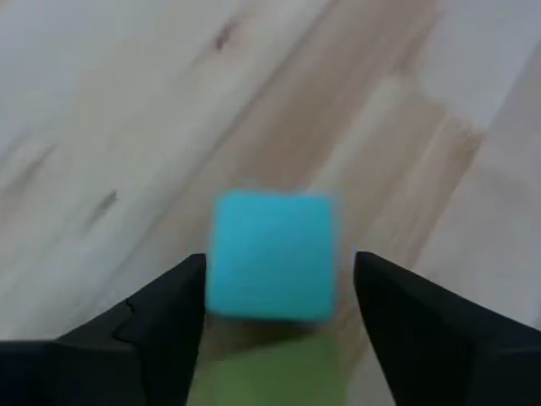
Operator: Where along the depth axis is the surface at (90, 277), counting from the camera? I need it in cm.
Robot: 11.0 centimetres
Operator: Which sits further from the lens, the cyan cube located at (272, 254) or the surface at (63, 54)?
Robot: the surface at (63, 54)
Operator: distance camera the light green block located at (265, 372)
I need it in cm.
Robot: 10.9 centimetres
